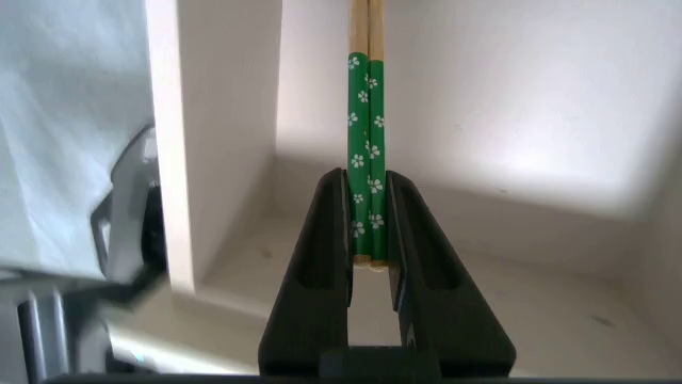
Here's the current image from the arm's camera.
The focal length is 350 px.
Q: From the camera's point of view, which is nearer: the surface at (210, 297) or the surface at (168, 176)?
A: The surface at (168, 176) is nearer.
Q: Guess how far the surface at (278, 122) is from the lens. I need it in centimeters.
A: Somewhere near 29.1 cm.
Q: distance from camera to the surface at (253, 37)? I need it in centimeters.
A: Around 21.6 cm.
